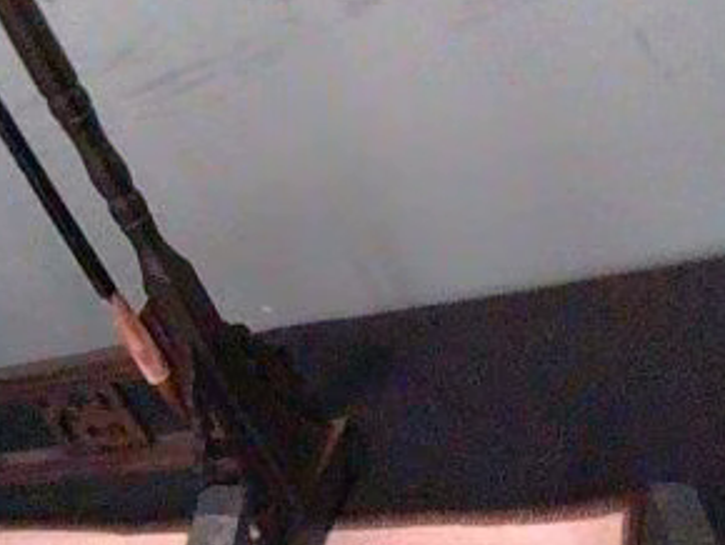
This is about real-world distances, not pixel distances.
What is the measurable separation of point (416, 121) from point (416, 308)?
111 mm

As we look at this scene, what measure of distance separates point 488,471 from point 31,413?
20.6 centimetres

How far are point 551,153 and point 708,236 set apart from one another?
8.3 cm

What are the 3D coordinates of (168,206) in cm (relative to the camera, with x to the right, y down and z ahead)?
(-10.9, -3.8, 56.1)

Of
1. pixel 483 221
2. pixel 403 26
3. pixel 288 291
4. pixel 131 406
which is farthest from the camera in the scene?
pixel 288 291

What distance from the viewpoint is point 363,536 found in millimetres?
400

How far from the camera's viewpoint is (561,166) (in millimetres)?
461

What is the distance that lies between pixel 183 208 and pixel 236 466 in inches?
8.77

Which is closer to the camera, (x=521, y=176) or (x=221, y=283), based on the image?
(x=521, y=176)

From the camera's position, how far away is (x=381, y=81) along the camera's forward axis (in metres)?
0.467

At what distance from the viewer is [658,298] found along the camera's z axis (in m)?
0.445

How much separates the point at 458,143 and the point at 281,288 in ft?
0.497

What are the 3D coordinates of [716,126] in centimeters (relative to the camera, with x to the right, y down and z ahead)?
(15.6, -6.4, 42.3)

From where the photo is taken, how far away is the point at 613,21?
0.411 metres

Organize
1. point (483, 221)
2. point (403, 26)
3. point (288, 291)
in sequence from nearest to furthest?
1. point (403, 26)
2. point (483, 221)
3. point (288, 291)

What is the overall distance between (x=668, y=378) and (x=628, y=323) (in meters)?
0.046

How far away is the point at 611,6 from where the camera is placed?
1.336ft

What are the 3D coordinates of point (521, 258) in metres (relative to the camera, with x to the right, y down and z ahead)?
(0.081, -0.007, 0.499)

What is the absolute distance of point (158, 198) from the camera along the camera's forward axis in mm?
559

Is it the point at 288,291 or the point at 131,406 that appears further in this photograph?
the point at 288,291

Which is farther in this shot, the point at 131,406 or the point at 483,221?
the point at 483,221

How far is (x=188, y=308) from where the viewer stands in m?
0.354

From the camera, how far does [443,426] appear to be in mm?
442
